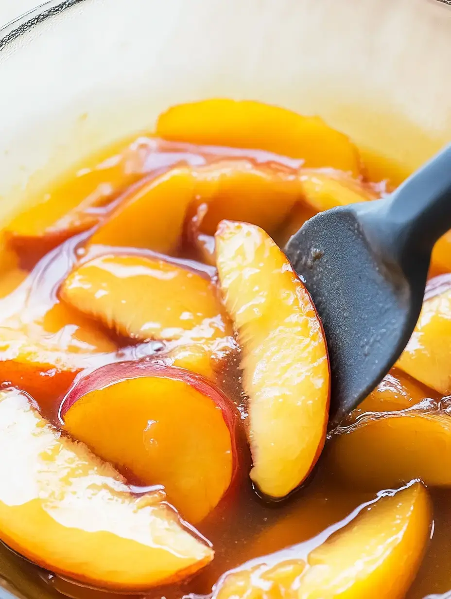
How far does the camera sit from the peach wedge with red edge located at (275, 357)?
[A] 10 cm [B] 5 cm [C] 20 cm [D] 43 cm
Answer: C
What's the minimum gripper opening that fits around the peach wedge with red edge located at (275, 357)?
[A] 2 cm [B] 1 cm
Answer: A
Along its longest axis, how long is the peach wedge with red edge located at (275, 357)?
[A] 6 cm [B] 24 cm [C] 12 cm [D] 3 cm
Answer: A
